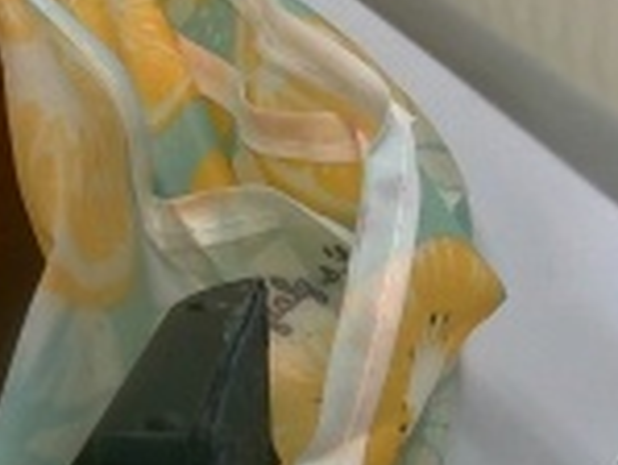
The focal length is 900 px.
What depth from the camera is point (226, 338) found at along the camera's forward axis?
85mm

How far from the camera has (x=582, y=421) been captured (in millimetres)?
141

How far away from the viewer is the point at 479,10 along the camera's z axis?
0.618 ft

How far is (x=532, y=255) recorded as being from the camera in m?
0.161

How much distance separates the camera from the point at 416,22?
0.202m

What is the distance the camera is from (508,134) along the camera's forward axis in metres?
0.177

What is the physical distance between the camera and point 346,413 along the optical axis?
0.304 ft

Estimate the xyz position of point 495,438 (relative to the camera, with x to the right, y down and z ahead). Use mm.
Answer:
(31, 34, 145)

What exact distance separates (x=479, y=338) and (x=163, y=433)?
0.314 ft

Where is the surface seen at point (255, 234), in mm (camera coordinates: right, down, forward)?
(-7, 1, 124)

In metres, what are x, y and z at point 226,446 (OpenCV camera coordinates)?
(-0.007, 0.018, 0.076)

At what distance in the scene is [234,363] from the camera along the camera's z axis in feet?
0.274

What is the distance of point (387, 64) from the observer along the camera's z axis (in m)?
0.198
